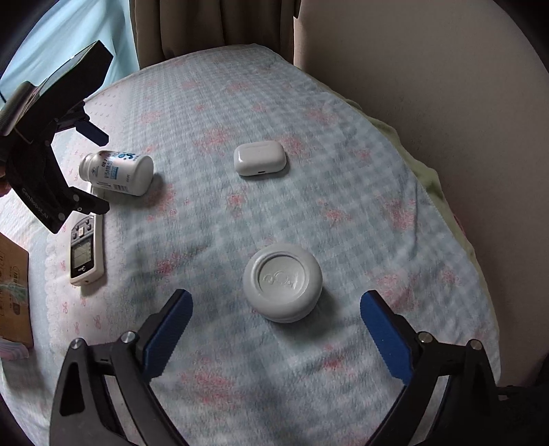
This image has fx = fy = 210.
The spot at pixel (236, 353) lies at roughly 14.9 centimetres from the camera.
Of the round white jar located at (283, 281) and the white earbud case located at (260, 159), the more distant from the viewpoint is the white earbud case.
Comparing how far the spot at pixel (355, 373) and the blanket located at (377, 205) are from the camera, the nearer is the spot at pixel (355, 373).
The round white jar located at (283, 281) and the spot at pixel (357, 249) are 9.1 centimetres apart.
